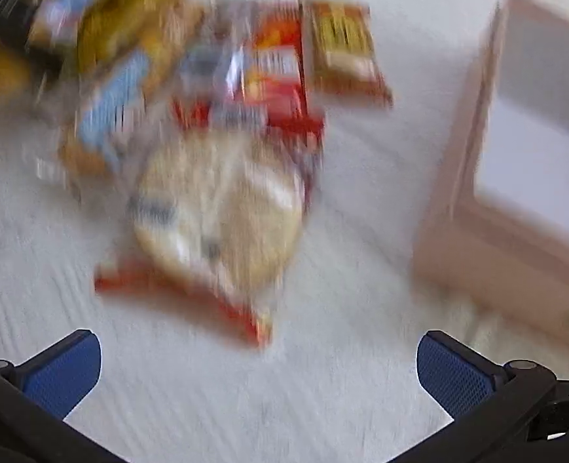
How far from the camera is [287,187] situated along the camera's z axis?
0.224 m

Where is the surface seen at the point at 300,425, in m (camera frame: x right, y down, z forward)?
(0.007, 0.079, 0.189)

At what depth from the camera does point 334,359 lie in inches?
8.10

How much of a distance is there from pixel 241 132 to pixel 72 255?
4.01 inches

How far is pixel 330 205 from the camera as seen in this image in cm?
24.7

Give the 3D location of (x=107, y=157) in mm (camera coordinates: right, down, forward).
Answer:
(-86, -36, 224)

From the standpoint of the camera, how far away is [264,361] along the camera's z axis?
20.3 cm

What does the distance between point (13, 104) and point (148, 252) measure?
14.9 cm

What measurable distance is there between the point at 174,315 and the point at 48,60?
0.537ft

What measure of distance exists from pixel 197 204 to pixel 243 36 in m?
0.126

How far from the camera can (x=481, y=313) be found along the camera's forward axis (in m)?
0.221

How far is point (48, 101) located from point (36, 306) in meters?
0.129

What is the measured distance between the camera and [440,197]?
0.219m

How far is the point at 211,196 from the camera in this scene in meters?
0.215

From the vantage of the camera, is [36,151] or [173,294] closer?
[173,294]

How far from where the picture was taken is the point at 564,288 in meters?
0.186

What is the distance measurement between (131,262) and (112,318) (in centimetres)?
2.8

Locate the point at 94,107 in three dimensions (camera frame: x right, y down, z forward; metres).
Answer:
(-0.093, -0.061, 0.220)

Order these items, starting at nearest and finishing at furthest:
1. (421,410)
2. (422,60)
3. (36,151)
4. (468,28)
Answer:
(421,410) < (36,151) < (422,60) < (468,28)

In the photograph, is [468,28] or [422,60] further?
[468,28]

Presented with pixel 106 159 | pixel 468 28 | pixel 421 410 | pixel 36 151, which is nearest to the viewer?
pixel 421 410

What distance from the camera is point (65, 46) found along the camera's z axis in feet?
0.801

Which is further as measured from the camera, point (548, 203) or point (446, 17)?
point (446, 17)
